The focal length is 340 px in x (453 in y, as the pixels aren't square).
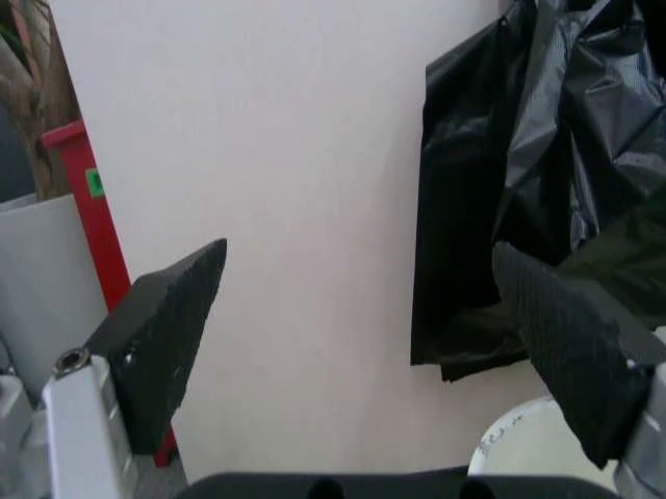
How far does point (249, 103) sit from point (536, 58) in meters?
0.348

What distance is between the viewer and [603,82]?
37.7cm

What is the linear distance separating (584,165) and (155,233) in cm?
57.2

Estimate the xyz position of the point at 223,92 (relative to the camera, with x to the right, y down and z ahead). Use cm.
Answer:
(-14.7, -16.2, 45.2)

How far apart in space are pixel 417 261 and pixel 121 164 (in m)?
0.427

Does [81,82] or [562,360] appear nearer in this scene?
[562,360]

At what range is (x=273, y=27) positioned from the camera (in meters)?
0.432

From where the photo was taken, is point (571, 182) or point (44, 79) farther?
point (44, 79)

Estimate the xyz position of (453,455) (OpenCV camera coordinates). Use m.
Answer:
(0.205, 0.259, 0.573)

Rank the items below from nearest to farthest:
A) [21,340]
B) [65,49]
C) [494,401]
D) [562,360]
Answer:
[562,360], [65,49], [494,401], [21,340]

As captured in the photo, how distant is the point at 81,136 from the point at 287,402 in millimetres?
517

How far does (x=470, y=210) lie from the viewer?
0.406 m

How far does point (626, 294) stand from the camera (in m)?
0.416

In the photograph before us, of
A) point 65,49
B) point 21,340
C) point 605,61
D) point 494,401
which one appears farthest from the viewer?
point 21,340

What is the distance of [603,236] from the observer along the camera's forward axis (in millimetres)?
407

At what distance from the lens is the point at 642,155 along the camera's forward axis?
0.387 m

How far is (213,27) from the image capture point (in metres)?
0.434

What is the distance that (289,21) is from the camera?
42.9 centimetres

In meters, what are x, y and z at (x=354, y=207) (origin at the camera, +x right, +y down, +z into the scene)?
(0.031, -0.048, 0.482)

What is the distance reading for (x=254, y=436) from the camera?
0.580m

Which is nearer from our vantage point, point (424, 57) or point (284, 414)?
point (424, 57)

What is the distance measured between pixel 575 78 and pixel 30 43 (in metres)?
1.055

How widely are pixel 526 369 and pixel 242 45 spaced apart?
0.549 meters
